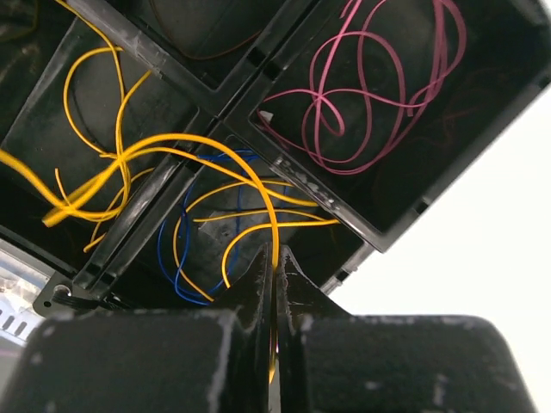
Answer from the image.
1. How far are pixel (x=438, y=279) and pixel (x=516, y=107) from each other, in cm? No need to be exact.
Around 18 cm
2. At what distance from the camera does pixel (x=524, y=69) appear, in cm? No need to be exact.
Around 19 cm
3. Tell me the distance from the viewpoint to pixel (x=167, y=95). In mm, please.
Around 237 mm
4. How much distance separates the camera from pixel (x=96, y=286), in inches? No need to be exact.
Around 8 in
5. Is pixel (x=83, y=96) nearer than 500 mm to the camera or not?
Yes
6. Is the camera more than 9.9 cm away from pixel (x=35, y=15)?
Yes
